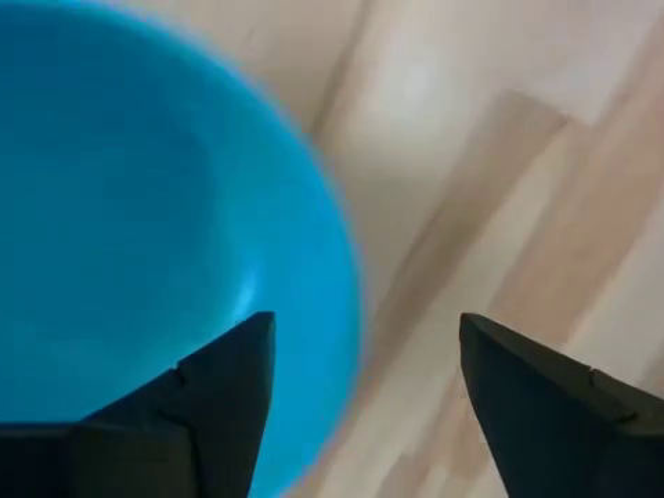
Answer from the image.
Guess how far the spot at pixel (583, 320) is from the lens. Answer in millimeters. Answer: 201
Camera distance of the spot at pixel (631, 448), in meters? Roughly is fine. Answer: 0.05
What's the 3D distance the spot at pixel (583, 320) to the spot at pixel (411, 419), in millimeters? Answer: 91
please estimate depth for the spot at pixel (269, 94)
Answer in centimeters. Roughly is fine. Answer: 17
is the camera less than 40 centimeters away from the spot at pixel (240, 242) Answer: Yep
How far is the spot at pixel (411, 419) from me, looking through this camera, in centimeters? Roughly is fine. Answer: 21
